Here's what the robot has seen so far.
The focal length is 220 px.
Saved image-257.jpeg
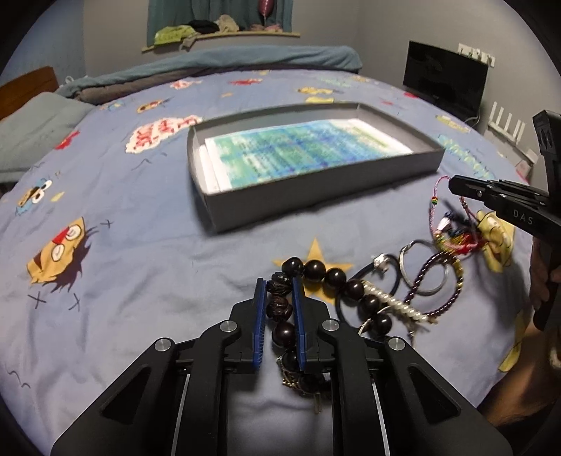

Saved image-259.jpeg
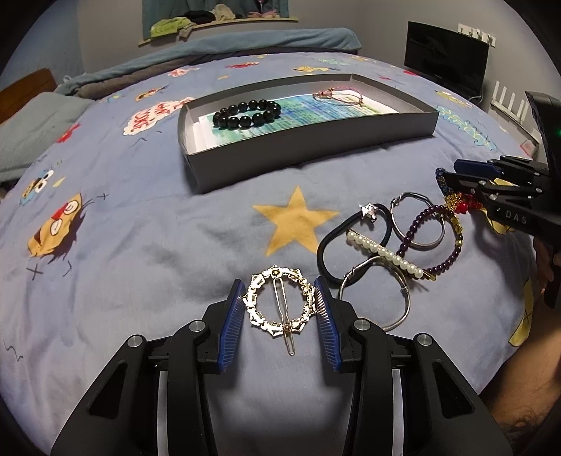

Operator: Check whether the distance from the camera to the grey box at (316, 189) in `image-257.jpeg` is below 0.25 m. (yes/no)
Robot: Yes.
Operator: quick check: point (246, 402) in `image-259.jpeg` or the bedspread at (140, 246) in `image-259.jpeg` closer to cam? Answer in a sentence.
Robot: I'd say point (246, 402) in `image-259.jpeg`.
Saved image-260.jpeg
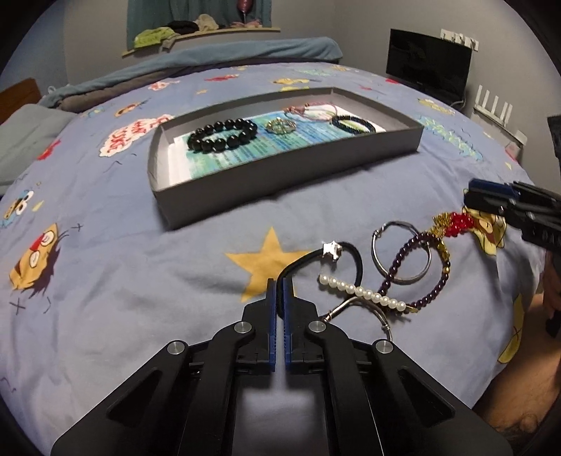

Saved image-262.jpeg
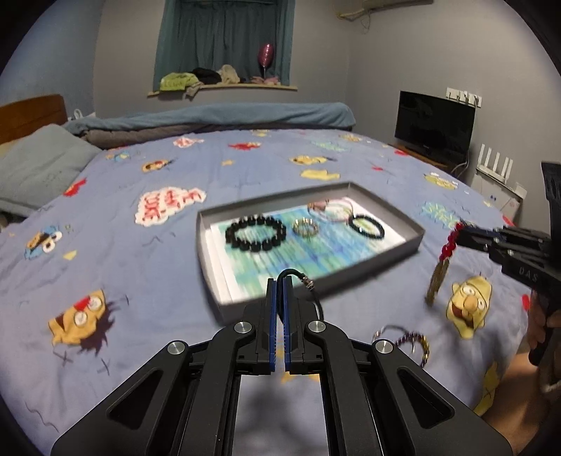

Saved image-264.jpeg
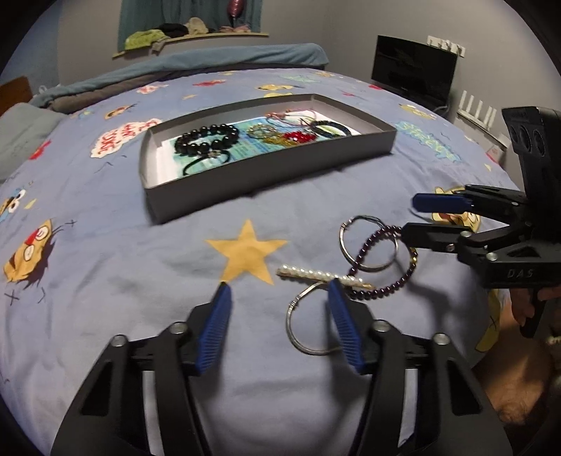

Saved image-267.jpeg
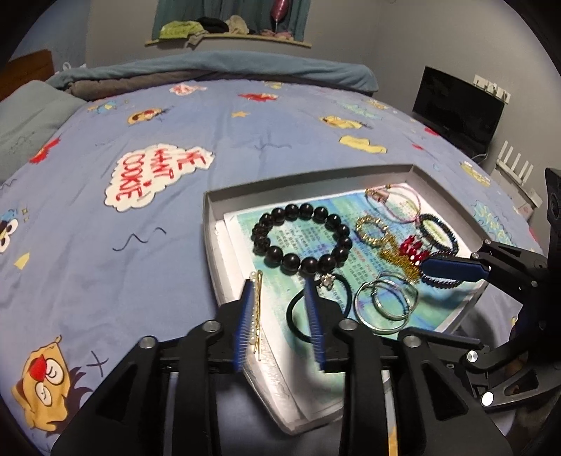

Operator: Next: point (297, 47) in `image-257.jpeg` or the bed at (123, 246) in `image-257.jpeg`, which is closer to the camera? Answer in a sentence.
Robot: It's the bed at (123, 246) in `image-257.jpeg`.
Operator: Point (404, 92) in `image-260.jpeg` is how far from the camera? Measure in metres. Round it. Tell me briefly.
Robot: Somewhere near 0.54 m.
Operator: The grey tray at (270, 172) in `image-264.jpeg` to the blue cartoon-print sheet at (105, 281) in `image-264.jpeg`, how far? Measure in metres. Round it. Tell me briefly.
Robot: Just about 0.16 m.
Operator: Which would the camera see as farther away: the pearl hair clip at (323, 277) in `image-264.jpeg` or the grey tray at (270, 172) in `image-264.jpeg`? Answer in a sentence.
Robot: The grey tray is further away.
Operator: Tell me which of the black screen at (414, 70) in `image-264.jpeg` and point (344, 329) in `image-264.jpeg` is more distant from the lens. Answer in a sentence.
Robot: My answer is the black screen at (414, 70) in `image-264.jpeg`.
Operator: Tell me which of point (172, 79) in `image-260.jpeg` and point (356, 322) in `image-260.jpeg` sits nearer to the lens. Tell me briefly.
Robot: Point (356, 322) in `image-260.jpeg`, by the look of it.
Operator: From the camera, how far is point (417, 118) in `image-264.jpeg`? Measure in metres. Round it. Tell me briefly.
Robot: Approximately 0.46 m.
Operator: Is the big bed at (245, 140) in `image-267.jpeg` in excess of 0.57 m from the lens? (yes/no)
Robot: No.
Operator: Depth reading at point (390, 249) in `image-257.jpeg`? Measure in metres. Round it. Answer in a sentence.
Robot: That's 0.15 m.
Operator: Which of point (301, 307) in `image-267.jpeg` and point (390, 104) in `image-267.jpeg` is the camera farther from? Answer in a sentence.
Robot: Point (390, 104) in `image-267.jpeg` is more distant.
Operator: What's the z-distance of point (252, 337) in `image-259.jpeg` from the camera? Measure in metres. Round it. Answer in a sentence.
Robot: That's 0.10 m.
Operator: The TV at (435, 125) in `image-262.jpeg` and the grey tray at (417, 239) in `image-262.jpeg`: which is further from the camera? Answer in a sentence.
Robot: It would be the TV.
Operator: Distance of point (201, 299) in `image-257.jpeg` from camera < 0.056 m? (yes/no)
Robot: No.
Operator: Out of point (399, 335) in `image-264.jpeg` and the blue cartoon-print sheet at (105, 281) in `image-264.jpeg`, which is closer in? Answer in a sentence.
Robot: Point (399, 335) in `image-264.jpeg` is nearer the lens.
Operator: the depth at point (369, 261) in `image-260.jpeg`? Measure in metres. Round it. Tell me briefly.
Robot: Approximately 0.13 m.
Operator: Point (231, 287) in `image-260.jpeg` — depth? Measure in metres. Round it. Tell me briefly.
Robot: 0.12 m, roughly.
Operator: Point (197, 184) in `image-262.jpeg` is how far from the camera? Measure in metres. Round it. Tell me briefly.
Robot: 0.47 m.
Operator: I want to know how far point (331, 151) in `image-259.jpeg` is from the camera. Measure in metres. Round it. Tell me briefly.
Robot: Somewhere near 0.18 m.
